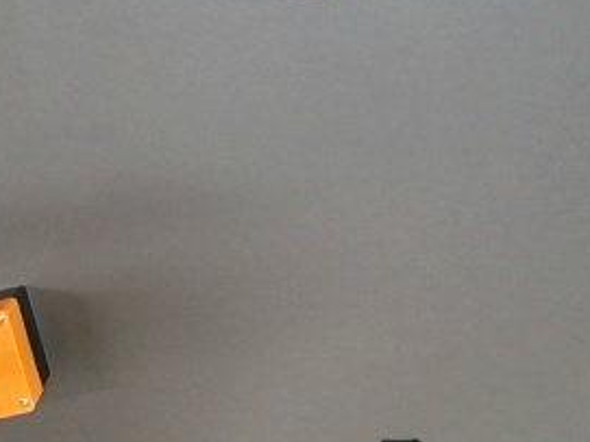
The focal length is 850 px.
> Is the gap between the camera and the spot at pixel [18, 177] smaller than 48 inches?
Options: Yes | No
Yes
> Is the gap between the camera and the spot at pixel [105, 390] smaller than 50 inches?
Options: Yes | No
Yes
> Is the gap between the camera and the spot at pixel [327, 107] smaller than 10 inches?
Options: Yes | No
No
